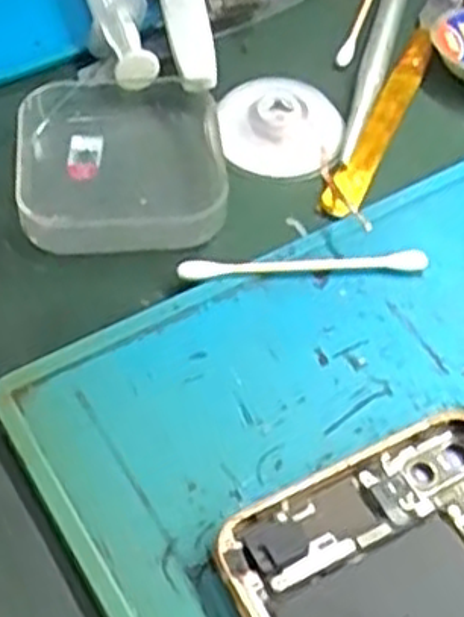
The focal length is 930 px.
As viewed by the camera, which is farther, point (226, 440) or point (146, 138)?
point (146, 138)

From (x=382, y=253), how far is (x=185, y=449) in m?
0.08

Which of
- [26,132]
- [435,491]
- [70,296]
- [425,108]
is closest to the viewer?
[435,491]

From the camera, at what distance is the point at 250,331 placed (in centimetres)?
25.8

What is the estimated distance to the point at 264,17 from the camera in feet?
1.10

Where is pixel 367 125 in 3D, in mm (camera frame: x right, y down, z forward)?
(44, -60, 308)

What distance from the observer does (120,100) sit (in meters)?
0.30

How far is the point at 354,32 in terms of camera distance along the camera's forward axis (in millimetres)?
336

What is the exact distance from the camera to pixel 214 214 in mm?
271

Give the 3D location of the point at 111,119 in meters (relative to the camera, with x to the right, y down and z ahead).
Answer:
(-0.040, -0.062, 0.304)

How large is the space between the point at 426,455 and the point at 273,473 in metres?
0.04

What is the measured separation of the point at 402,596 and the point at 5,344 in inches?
4.68

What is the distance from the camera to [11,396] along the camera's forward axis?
0.24m

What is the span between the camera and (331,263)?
27.1 cm

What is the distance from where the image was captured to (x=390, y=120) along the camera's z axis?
0.31m

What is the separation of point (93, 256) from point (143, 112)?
0.06 meters

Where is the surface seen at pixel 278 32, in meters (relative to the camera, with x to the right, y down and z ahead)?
(0.016, -0.099, 0.335)

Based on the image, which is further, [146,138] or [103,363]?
[146,138]

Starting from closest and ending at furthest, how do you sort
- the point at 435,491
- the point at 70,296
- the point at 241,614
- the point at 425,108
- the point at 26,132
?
the point at 241,614 → the point at 435,491 → the point at 70,296 → the point at 26,132 → the point at 425,108

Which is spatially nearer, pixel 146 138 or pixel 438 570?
pixel 438 570

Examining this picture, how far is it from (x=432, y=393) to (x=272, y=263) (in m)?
0.06

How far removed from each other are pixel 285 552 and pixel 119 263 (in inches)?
3.85

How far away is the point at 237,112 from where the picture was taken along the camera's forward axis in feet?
0.99
